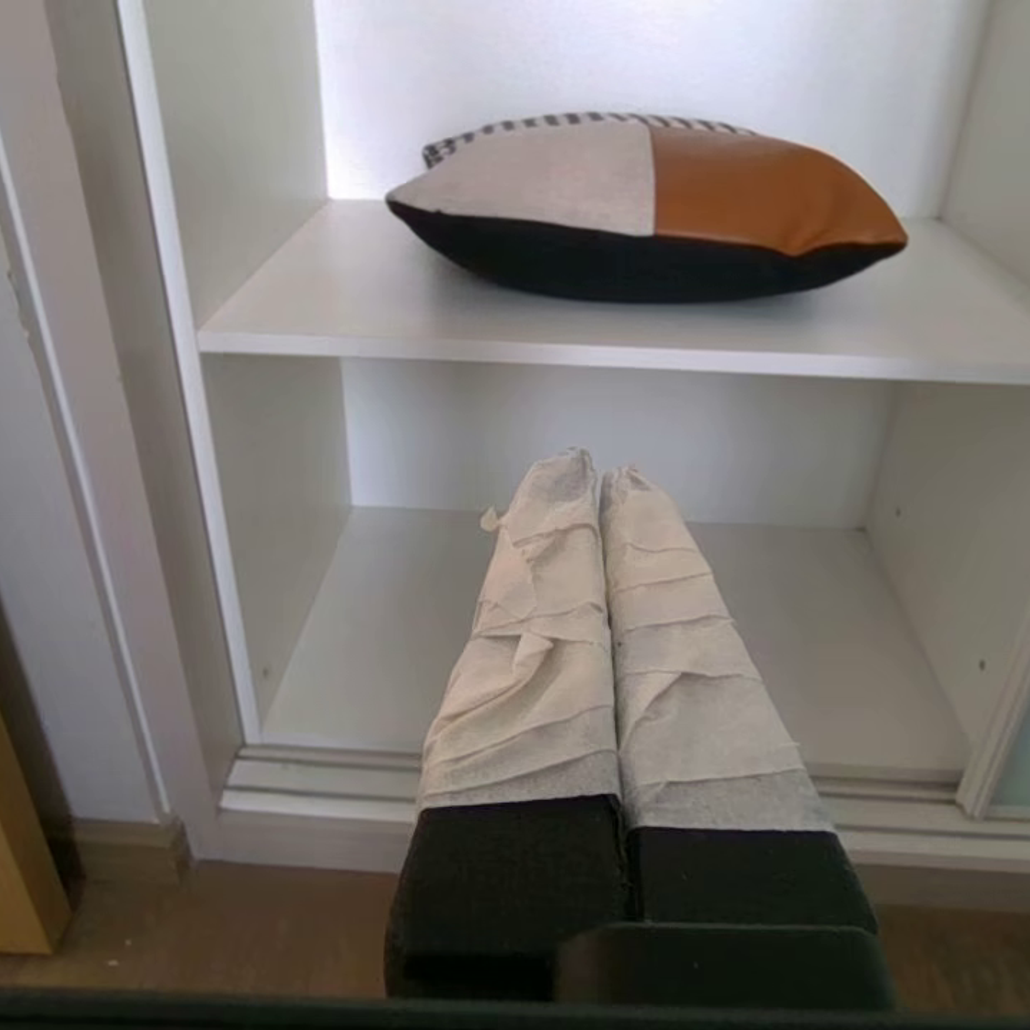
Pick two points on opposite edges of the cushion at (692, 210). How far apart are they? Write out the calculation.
Physical size ≈ 38.2 cm
Opposite edges: (386, 199), (895, 218)
Size in the image = √((895 - 386)² + (218 - 199)²) = 509 px
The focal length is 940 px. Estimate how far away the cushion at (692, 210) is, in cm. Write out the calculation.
Depth = focal length × physical size / size in the image = 940 × 38.2 / 509 = 70.5 cm
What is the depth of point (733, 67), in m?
0.974
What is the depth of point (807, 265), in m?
0.715
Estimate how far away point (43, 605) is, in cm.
69.3
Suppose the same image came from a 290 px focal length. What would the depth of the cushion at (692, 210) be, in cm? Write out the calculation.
Depth = focal length × physical size / size in the image = 290 × 38.2 / 509 = 21.8 cm
